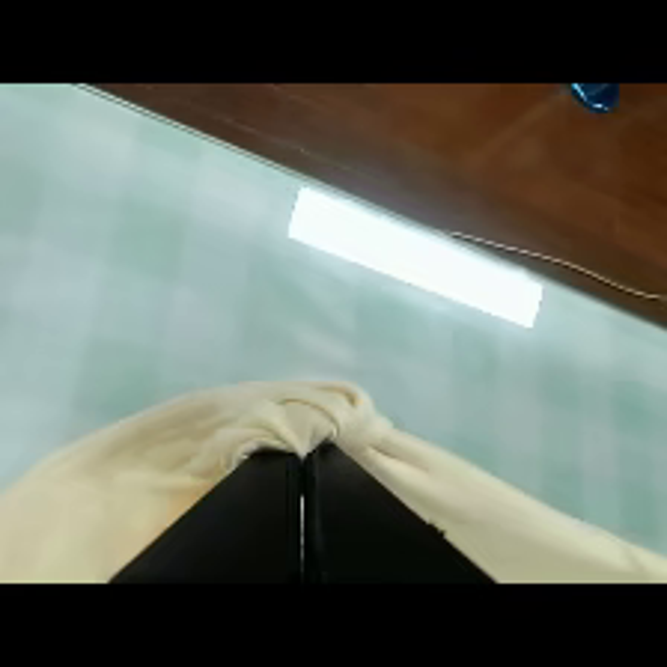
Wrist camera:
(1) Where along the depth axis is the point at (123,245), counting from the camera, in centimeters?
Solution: 37.5 centimeters.
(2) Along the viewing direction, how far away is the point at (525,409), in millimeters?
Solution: 476 millimeters.
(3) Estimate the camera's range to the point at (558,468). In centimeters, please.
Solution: 47.5 centimeters.
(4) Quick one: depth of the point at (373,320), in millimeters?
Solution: 439 millimeters.
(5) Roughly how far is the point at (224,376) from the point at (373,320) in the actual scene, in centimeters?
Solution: 10.8 centimeters.
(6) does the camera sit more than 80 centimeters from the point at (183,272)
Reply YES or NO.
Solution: NO.
